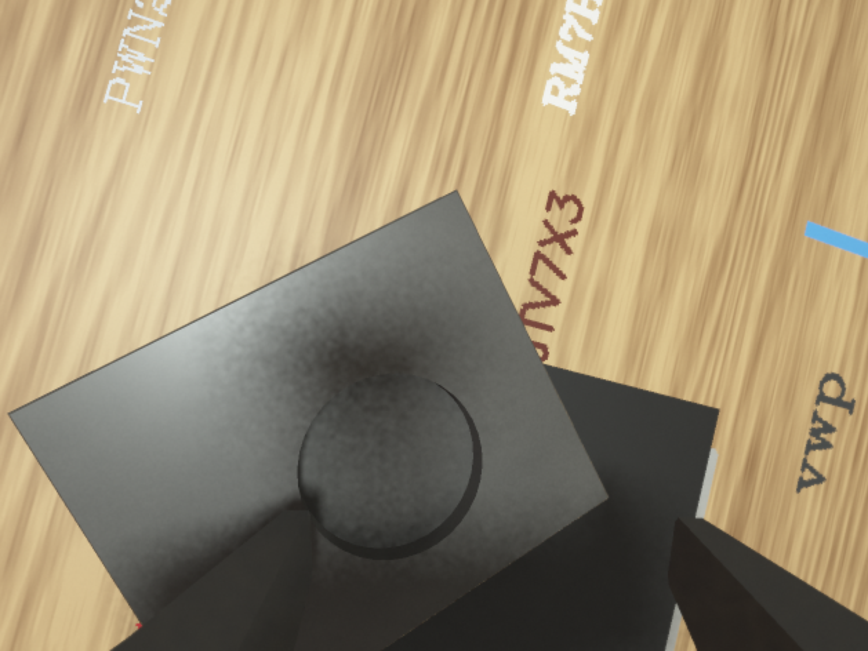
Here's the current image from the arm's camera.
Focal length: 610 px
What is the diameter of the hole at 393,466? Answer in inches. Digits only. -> 1.8
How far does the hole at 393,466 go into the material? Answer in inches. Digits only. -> 0.3
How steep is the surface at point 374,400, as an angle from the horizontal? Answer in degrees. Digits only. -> 0
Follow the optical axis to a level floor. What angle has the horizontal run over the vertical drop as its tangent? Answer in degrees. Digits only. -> 14
